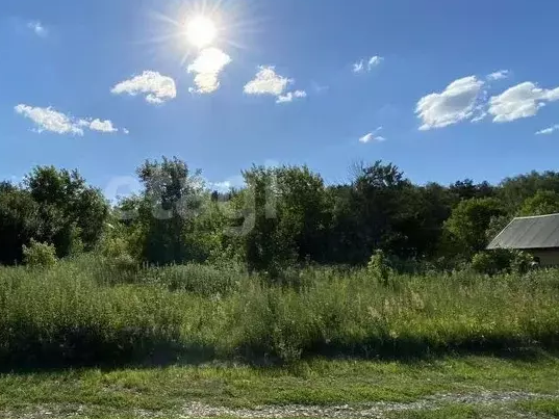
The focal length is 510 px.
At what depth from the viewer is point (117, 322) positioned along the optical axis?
875cm

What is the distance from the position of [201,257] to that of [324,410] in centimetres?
2019

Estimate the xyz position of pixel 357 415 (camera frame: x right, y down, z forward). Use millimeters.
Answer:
(864, 2429, 6311)

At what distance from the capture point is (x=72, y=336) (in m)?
8.32

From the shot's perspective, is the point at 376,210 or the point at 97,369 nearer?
the point at 97,369

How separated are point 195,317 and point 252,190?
11.4m

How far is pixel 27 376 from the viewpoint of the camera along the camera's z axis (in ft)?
23.3

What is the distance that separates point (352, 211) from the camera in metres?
32.1

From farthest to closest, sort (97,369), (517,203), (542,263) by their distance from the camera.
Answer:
(517,203)
(542,263)
(97,369)

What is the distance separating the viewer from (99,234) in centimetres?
3495

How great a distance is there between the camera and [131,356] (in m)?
8.52

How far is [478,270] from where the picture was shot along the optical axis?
2505cm

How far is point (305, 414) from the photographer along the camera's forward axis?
625 centimetres

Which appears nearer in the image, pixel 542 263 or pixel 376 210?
pixel 376 210

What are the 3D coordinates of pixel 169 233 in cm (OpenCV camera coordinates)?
(-614, 134, 2736)

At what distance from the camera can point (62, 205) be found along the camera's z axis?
1243 inches

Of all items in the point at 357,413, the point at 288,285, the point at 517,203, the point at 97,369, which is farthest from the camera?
the point at 517,203

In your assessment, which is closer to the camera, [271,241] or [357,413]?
[357,413]

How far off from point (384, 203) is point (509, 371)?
24.1 m

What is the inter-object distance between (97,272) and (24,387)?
29.1ft

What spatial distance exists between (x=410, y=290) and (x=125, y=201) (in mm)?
21363

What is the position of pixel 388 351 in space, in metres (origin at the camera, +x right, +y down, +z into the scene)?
(1.90, 2.60, 9.86)

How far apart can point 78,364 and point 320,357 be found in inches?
163
